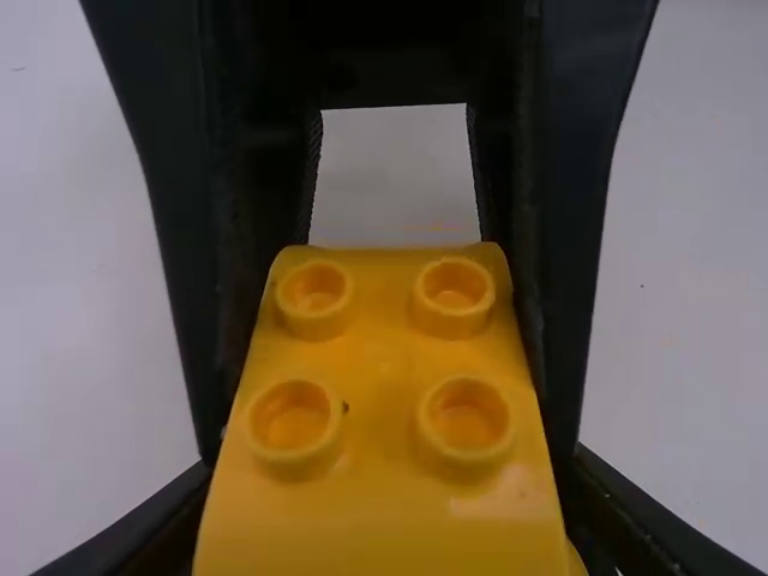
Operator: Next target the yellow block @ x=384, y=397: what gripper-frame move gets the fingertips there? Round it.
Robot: Move the gripper 0.00 m to the left, 0.03 m up and 0.02 m back.
